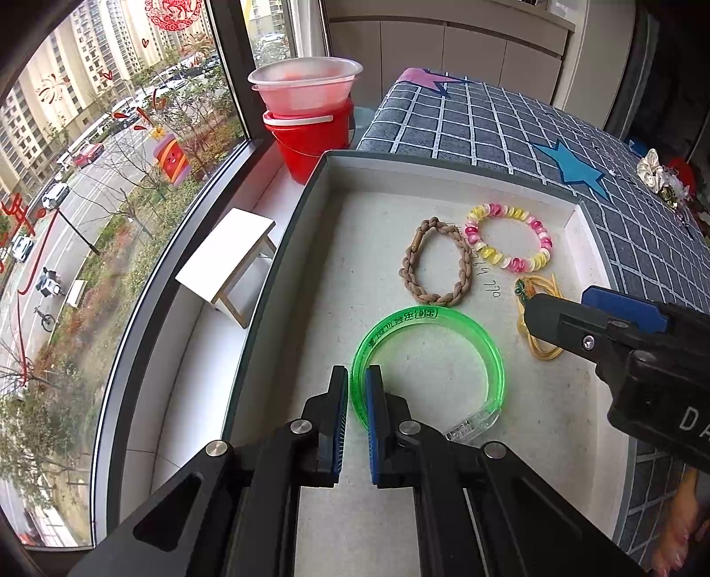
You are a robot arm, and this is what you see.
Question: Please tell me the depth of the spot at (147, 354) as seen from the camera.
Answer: 0.586 m

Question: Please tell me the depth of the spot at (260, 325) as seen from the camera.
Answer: 0.120 m

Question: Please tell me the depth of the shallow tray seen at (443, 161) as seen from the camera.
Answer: 0.172 m

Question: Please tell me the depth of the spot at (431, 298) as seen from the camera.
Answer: 0.146 m

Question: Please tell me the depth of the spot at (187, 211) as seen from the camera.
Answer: 0.746 m

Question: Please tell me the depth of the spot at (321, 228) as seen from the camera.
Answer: 0.179 m

